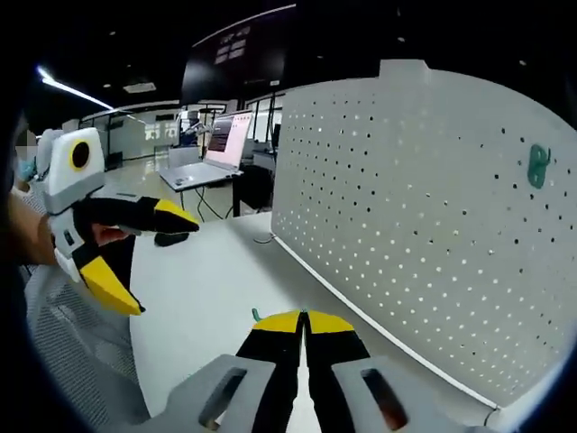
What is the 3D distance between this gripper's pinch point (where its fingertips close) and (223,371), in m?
0.090

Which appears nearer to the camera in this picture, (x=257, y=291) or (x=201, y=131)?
(x=257, y=291)

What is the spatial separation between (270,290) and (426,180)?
0.309m

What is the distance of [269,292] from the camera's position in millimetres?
331

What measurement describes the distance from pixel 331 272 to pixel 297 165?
22.3cm

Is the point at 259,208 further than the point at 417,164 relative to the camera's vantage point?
Yes

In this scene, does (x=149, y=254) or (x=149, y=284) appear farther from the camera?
(x=149, y=254)

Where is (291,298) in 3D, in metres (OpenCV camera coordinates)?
(-0.015, 0.139, 0.327)

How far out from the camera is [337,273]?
335 mm

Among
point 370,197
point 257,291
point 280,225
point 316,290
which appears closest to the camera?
point 370,197

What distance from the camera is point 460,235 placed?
15.9 centimetres

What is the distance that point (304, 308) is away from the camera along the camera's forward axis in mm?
307

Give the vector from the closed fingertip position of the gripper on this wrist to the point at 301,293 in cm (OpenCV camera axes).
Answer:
(-0.8, 7.9, 21.2)

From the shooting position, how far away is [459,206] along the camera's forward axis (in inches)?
6.15

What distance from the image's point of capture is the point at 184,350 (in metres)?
0.186

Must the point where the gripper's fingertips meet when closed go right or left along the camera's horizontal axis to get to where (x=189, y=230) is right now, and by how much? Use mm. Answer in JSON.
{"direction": "left", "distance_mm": 113}

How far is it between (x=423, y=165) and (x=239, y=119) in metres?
0.691

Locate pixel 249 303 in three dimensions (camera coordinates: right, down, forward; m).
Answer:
(-0.087, 0.141, 0.299)

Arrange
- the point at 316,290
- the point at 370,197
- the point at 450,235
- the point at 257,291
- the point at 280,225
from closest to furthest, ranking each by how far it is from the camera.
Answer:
the point at 450,235, the point at 370,197, the point at 257,291, the point at 316,290, the point at 280,225

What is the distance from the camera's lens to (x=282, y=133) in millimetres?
403

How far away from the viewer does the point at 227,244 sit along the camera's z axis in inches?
17.67

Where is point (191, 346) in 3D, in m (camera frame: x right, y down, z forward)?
(-0.154, 0.179, 0.196)

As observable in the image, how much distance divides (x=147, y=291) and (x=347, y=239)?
1.255 feet

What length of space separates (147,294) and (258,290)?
0.726 ft

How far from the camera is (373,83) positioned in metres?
0.204

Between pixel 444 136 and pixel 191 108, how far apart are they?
613.3 cm

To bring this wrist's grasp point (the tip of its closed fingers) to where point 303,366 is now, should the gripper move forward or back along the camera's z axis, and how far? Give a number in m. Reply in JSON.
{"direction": "forward", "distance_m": 0.076}
